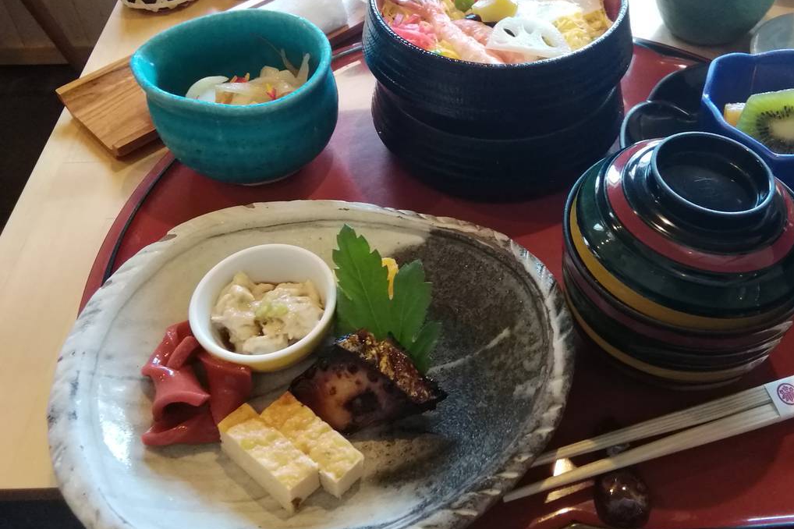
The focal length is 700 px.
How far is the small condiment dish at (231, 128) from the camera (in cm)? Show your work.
Edges: (136, 81), (336, 83)
True size ≈ 11.1 cm
Size in the image = sqrt((336 - 136)^2 + (83 - 81)^2) = 200 px
Depth = focal length * true size / size in the image = 700 * 11.1 / 200 = 38.9 cm
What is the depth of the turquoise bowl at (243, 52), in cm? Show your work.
Edges: (135, 80), (336, 80)
True size ≈ 11.1 cm
Size in the image = 336 - 135 = 201 px
Depth = focal length * true size / size in the image = 700 * 11.1 / 201 = 38.7 cm
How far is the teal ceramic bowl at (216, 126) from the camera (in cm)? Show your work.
Edges: (135, 81), (336, 81)
True size ≈ 11.1 cm
Size in the image = 336 - 135 = 201 px
Depth = focal length * true size / size in the image = 700 * 11.1 / 201 = 38.7 cm
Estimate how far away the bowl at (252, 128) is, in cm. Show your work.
Edges: (135, 81), (335, 81)
True size ≈ 11.1 cm
Size in the image = 335 - 135 = 200 px
Depth = focal length * true size / size in the image = 700 * 11.1 / 200 = 38.9 cm
